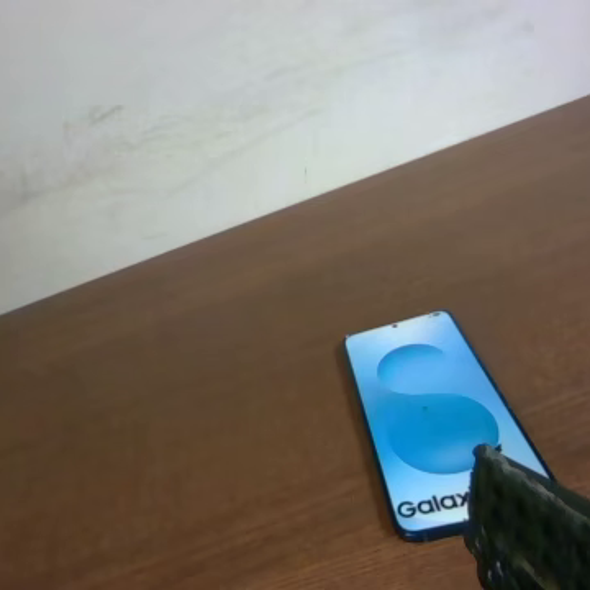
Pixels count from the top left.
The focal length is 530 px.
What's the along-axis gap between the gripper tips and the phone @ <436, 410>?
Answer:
roughly 6.7 inches
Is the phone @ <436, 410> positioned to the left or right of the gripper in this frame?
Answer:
right
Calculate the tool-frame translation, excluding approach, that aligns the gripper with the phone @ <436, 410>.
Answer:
right: 4.8 inches, down: 4.6 inches
